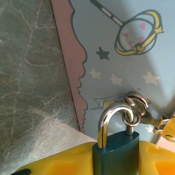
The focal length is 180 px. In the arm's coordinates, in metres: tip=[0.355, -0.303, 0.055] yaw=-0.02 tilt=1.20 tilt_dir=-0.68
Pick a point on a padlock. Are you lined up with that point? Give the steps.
Padlock: at (115, 161)
Going straight down, the gripper lands at: (49, 117)
Gap right in the image: about -0.005 m, ignoring height (the point only appears right of the landing spot because of the viewpoint)
Gap up in the image: about 0.011 m, ignoring height (the point only appears below the landing spot because of the viewpoint)
Image right, in the arm's axes = (cos(yaw), sin(yaw)) = (cos(-0.02), sin(-0.02)) = (1.000, -0.020)
Image up, in the arm's axes = (-sin(yaw), cos(yaw)) = (0.020, 1.000)
Move = gap right * image right + gap up * image up = -0.005 * (1.000, -0.020) + 0.011 * (0.020, 1.000) = (-0.005, 0.011) m
New position = tip + move = (0.355, -0.303) + (-0.005, 0.011) = (0.350, -0.292) m
Length of the move = sqrt((-0.005)^2 + 0.011^2) = 0.012 m
Lined up (within 0.02 m)? 0.012 < 0.02, so yes
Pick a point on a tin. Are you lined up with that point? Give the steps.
Tin: at (166, 33)
Going straight down, the gripper lands at: (49, 117)
Gap right in the image: about 0.033 m
Gap up in the image: about 0.055 m
Image right, in the arm's axes = (cos(yaw), sin(yaw)) = (cos(-0.02), sin(-0.02)) = (1.000, -0.020)
Image up, in the arm's axes = (-sin(yaw), cos(yaw)) = (0.020, 1.000)
Move = gap right * image right + gap up * image up = 0.033 * (1.000, -0.020) + 0.055 * (0.020, 1.000) = (0.034, 0.054) m
New position = tip + move = (0.355, -0.303) + (0.034, 0.054) = (0.389, -0.249) m
Length of the move = sqrt(0.034^2 + 0.054^2) = 0.064 m
Lined up (within 0.02 m)? 0.064 >= 0.02, so no
